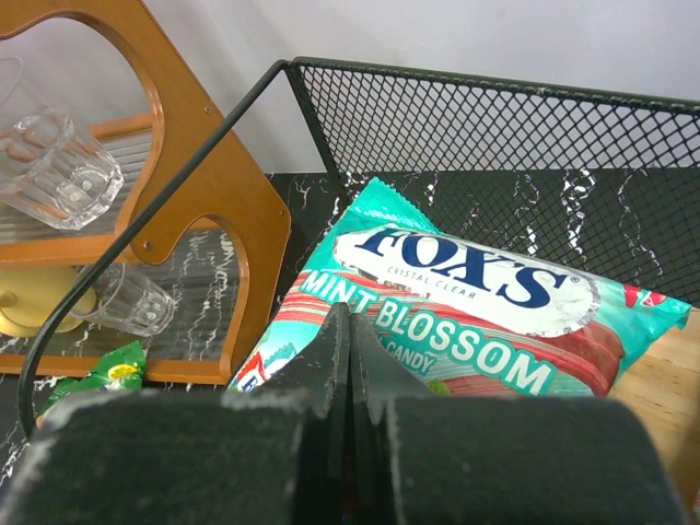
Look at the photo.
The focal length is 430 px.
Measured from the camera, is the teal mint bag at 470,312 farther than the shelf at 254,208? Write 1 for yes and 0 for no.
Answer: 0
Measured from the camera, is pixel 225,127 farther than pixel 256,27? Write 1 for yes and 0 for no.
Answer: 0
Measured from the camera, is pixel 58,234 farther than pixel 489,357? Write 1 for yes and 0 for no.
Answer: 1
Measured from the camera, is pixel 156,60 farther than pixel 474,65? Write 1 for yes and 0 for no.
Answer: 0
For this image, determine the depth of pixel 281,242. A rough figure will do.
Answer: 43 cm
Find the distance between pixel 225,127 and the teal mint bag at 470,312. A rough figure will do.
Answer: 11 cm
